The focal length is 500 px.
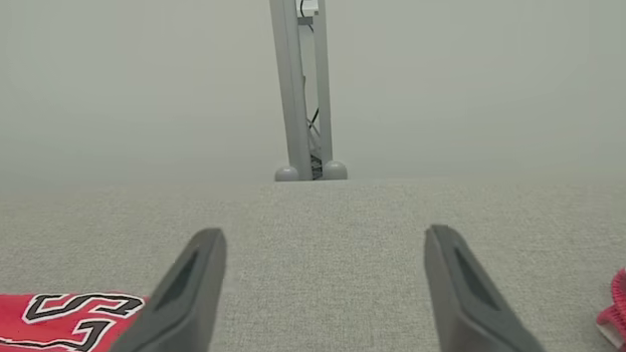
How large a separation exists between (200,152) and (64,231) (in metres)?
0.373

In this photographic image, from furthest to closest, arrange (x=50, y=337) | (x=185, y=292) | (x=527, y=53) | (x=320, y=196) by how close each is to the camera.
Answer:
(x=527, y=53) → (x=320, y=196) → (x=50, y=337) → (x=185, y=292)

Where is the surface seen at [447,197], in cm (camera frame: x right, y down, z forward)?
(12.0, 1.9, 44.2)

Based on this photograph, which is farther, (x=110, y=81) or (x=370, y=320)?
(x=110, y=81)

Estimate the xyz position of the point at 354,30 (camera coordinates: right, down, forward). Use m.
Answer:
(0.057, -0.201, 0.697)

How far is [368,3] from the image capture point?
2.227 ft

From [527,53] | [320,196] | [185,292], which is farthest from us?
[527,53]

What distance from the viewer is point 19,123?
2.526 ft

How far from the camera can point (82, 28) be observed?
702 millimetres

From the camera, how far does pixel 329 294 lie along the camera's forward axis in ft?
1.061

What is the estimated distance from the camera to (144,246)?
391 millimetres

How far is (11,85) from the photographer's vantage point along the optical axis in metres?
0.743

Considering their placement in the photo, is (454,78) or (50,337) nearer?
(50,337)

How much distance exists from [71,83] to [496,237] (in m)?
0.640

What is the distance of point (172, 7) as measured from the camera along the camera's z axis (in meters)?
0.686

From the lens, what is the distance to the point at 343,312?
1.006 ft

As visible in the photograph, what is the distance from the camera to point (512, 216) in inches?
15.93

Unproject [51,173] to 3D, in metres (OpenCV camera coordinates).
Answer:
(-0.423, -0.003, 0.809)

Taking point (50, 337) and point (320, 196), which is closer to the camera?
point (50, 337)

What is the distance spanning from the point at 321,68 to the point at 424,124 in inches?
7.00

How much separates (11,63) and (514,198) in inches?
27.71

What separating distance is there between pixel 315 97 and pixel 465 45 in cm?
22.6

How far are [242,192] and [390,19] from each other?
357 mm
